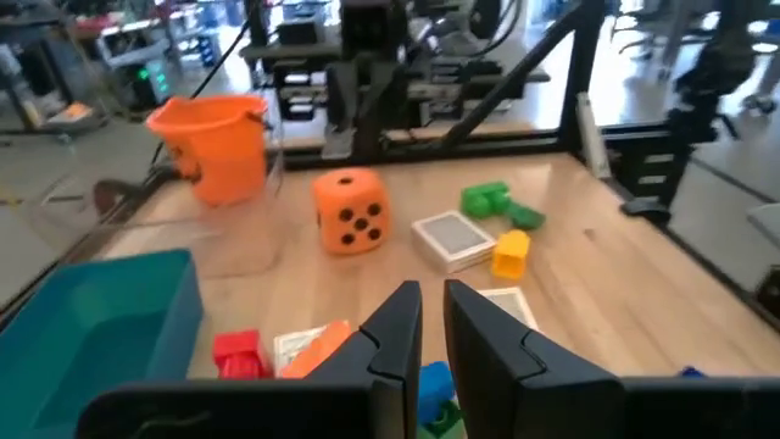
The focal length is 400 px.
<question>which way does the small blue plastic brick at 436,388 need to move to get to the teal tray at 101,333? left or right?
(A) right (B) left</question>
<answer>(B)</answer>
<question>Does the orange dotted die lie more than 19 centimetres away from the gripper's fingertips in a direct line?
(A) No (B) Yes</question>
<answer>(B)</answer>
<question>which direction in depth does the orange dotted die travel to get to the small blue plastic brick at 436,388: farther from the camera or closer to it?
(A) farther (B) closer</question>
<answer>(B)</answer>
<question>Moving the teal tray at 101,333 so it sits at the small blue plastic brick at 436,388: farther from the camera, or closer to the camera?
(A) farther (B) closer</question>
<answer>(B)</answer>
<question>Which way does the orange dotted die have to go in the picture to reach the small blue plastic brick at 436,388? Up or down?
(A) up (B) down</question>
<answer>(B)</answer>
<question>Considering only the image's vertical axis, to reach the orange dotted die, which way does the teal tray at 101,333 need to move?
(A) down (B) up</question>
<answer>(B)</answer>
